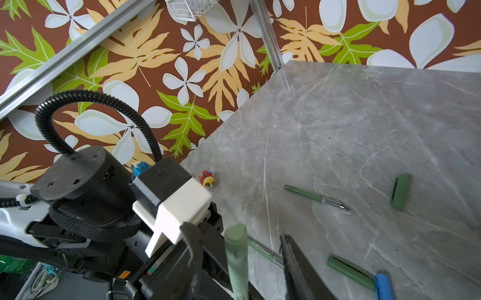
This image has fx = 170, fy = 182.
Question: How far in front of the tool tip does the small red toy sit along the approach axis, ignoring sideways offset (mm)?
Answer: roughly 331 millimeters

Question: How far in front of the tool tip does the dark green pen at (x=313, y=196) sit along the approach axis, ignoring sideways offset (mm)?
Answer: roughly 189 millimeters

Question: Where does the dark green pen at (x=313, y=196) sit, left or right, with respect to the gripper?
Answer: right

Question: Where's the small red toy relative to the claw, left or right?
Answer: left

